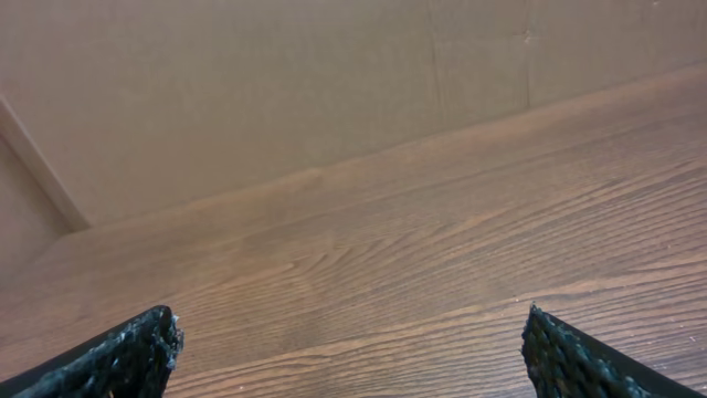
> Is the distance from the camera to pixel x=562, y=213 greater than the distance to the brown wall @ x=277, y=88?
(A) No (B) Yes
(A)
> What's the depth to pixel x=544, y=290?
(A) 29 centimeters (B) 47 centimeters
(A)
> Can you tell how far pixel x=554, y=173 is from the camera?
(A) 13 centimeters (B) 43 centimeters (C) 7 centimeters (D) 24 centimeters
(B)
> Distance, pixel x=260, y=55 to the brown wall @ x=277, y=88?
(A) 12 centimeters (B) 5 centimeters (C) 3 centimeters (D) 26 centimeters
(B)
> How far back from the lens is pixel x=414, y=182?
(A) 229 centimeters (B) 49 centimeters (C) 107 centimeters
(B)
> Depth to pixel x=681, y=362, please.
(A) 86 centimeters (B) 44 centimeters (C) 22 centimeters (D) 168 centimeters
(C)
